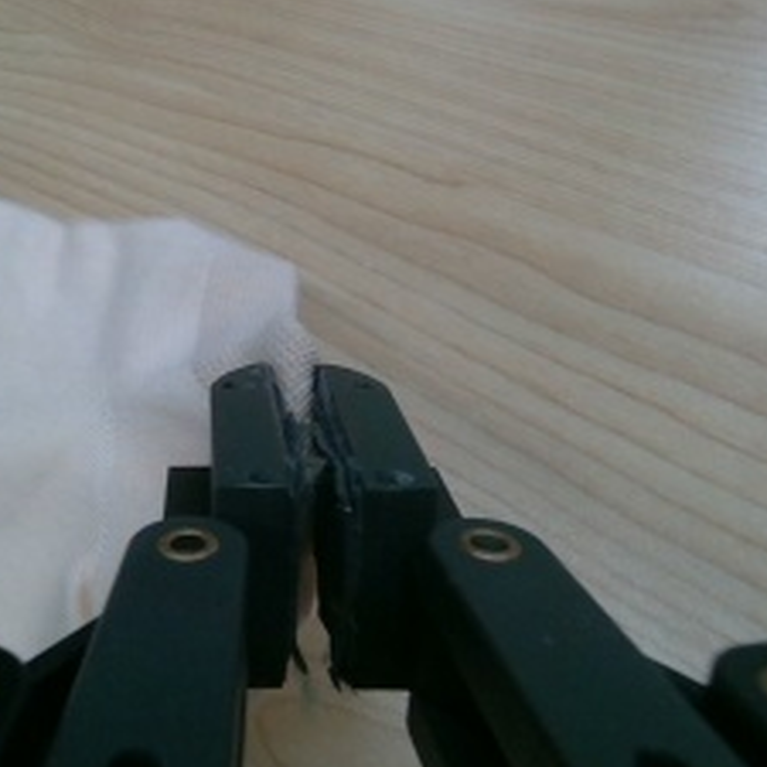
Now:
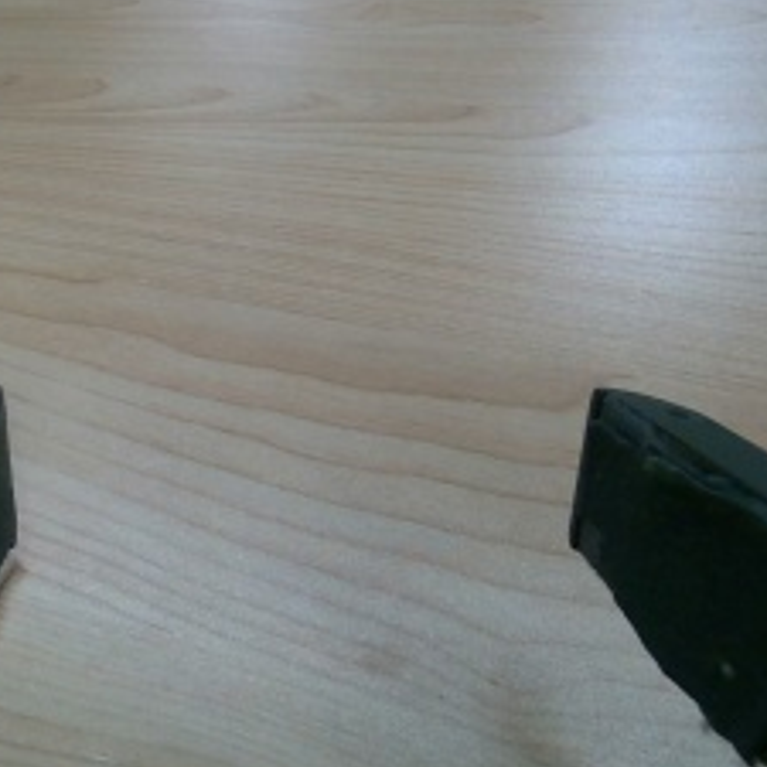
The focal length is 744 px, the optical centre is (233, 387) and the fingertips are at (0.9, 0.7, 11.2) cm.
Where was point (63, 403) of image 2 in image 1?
[422, 321]
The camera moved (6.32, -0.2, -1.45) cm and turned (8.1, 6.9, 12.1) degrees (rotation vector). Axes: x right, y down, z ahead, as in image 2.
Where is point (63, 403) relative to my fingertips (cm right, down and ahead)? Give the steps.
In image 1: (422, 321)
Lens distortion: small
Without the rotation = (422, 321) rotated by (-8.1, -6.9, -12.1) degrees = (322, 398)
Parallax in x = 322 - 63 = 259 px
Pixels from centre = 322 - 233 = 89 px
Depth = (focal length × move right - pixels from centre × move ahead) / parallax = (744 × 6.32 - 89 × (-1.45)) / 259 = (4702.08 - (-129.05)) / 259 = 4831.13 / 259 = 18.7 cm
Right of the camera = (x - centre x) × depth / focal length = (63 - 233) × 18.7 / 744 = -4.3 cm
Down from the camera = (y - centre y) × depth / focal length = (403 - 387) × 18.7 / 744 = 0.4 cm
Offset = (right, down, depth) - fingertips = (-4.3, 0.4, 18.7) - (0.9, 0.7, 11.2) = (-5.2, -0.3, 7.5) cm
Between the fingers? no
